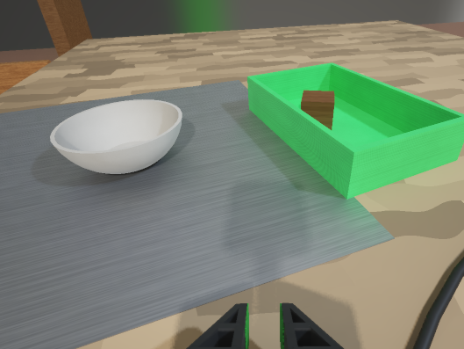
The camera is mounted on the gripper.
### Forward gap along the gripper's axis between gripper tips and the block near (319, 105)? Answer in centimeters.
17.4

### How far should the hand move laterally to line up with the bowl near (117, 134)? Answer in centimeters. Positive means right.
-14.3

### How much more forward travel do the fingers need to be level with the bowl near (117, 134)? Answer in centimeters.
17.8

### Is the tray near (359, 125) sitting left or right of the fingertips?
right

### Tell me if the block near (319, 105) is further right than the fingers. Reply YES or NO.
YES

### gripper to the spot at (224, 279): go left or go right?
left

